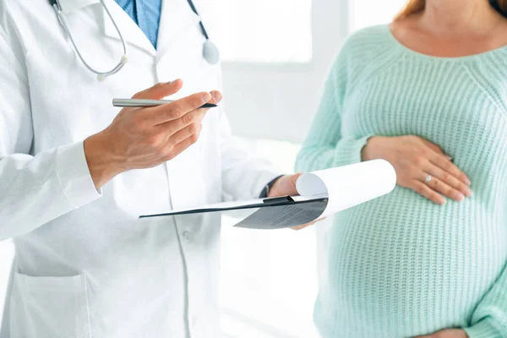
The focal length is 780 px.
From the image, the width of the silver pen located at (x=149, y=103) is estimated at 9 mm.
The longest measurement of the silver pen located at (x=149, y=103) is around 137 mm.
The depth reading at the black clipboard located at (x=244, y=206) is 1068 mm.
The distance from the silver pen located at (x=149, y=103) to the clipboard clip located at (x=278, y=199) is 230 mm.
